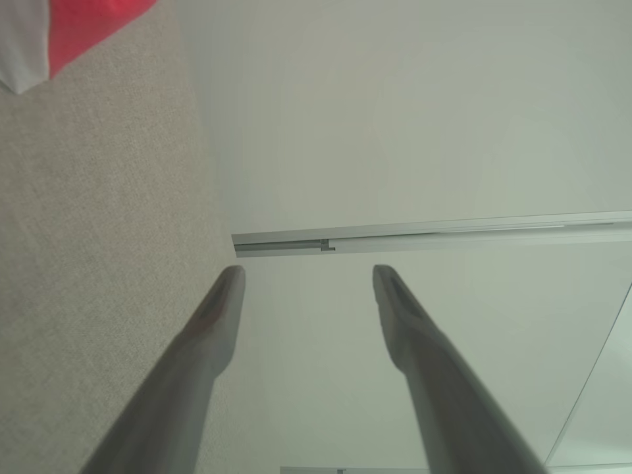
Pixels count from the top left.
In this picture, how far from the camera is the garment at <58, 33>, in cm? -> 15.2 centimeters.
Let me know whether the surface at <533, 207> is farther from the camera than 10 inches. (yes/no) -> Yes.
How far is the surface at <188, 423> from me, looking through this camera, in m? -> 0.063 meters.
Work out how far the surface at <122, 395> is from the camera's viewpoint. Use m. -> 0.178 meters.
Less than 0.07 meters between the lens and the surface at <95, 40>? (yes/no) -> No.
